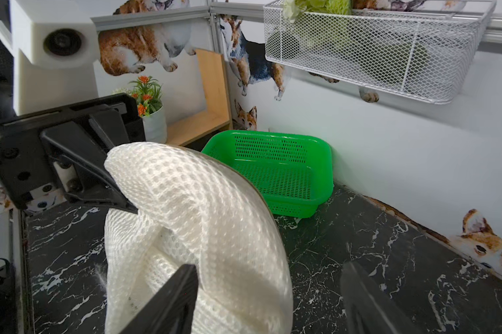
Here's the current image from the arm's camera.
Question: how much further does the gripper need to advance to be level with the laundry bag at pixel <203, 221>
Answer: 2.2 centimetres

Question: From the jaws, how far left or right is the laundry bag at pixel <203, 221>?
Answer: left 3.5 centimetres

